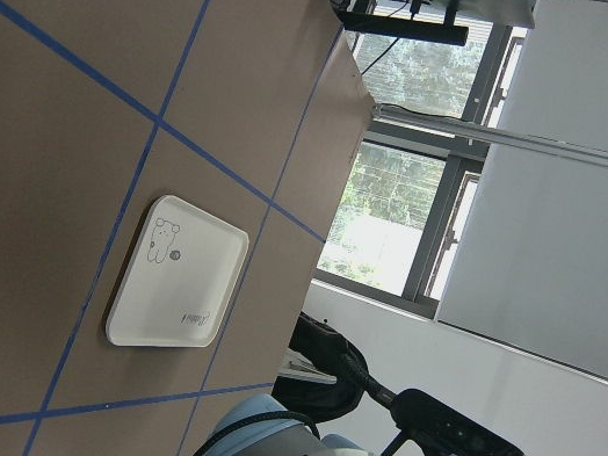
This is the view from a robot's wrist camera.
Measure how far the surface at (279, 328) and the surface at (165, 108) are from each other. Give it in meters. 0.736 meters
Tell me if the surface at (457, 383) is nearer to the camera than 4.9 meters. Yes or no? yes
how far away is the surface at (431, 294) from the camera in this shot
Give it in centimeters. 270.9 centimeters
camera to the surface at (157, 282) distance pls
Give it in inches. 31.5 inches
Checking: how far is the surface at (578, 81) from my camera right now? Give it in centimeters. 261.0 centimeters
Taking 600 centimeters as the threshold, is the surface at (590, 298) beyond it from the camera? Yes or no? no
